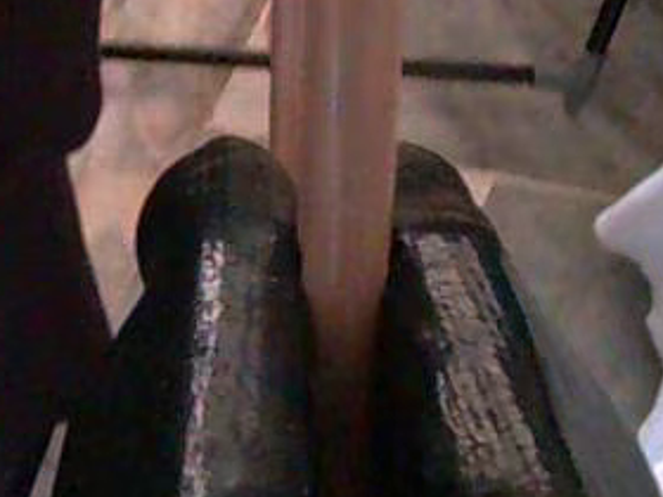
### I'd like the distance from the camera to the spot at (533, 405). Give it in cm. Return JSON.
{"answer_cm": 6.4}

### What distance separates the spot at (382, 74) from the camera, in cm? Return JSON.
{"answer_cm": 6.9}

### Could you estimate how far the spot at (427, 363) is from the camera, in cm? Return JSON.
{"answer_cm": 6.7}

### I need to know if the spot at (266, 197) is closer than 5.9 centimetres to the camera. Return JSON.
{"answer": false}

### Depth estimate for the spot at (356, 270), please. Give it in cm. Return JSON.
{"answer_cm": 7.2}

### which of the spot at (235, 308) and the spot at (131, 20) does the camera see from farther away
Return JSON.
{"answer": "spot at (131, 20)"}

